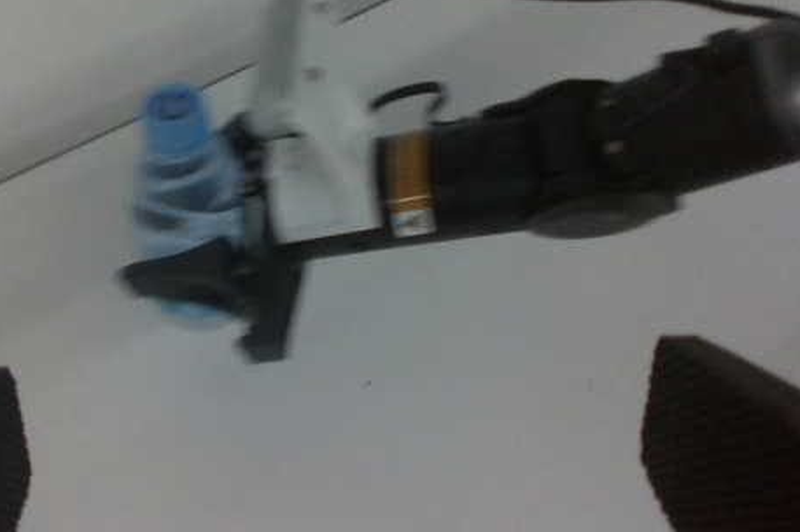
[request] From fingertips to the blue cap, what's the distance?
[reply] 30.0 centimetres
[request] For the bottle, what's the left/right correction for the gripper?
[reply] left 6.0 centimetres
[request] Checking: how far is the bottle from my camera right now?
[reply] 39.9 centimetres
